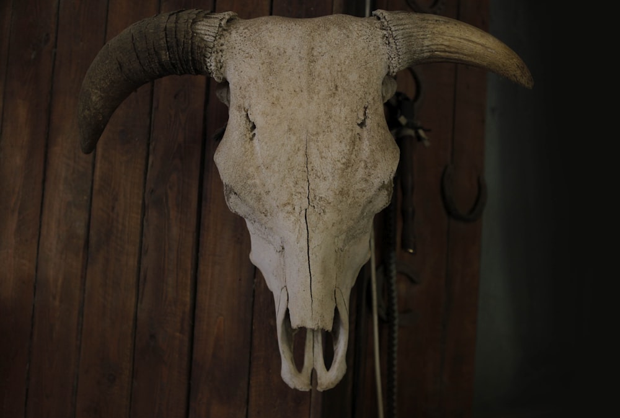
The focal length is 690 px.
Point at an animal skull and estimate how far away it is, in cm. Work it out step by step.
Location: (295, 137)
Edge pixels: (252, 19), (345, 369)
Span in the image = sqrt((345 - 252)**2 + (369 - 19)**2) = 362 px
Real span ~ 46.4 cm
Depth = focal length * real span / span in the image = 690 * 46.4 / 362 = 88.4 cm
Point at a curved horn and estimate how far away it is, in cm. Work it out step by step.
Location: (447, 44)
Edge pixels: (372, 15), (529, 71)
Span in the image = sqrt((529 - 372)**2 + (71 - 15)**2) = 167 px
Real span ~ 22.1 cm
Depth = focal length * real span / span in the image = 690 * 22.1 / 167 = 91.3 cm
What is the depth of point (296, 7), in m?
1.17
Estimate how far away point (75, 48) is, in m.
1.30
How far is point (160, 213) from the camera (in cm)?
121.2
